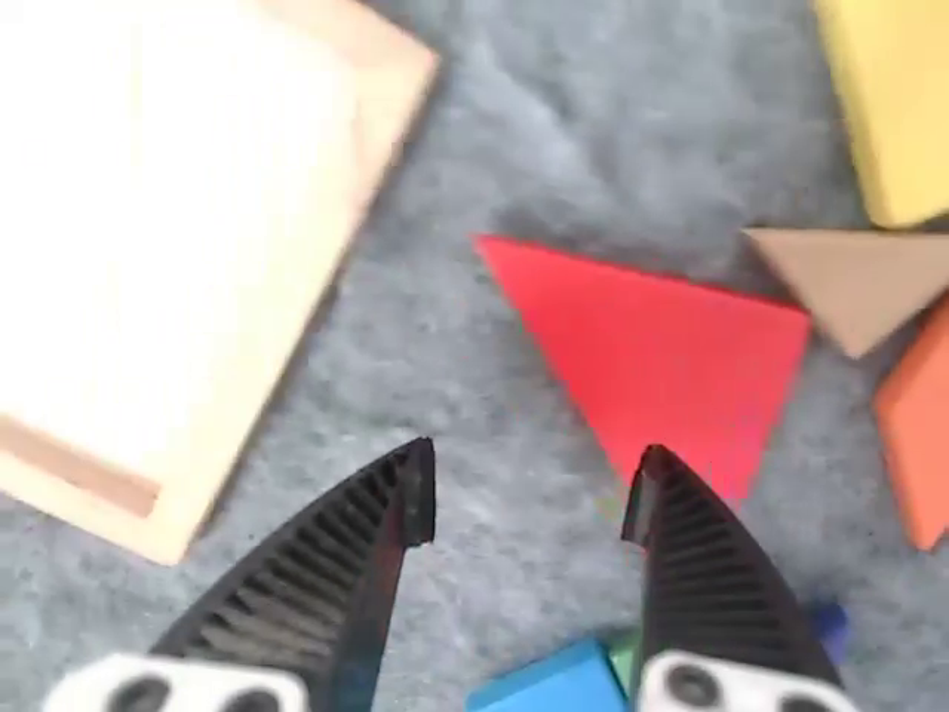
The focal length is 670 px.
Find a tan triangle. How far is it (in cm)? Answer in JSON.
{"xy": [860, 284], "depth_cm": 13.0}
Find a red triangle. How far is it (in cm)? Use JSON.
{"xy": [660, 358], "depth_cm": 13.7}
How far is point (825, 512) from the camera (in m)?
0.153
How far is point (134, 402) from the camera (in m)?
0.146
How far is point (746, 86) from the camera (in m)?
0.126
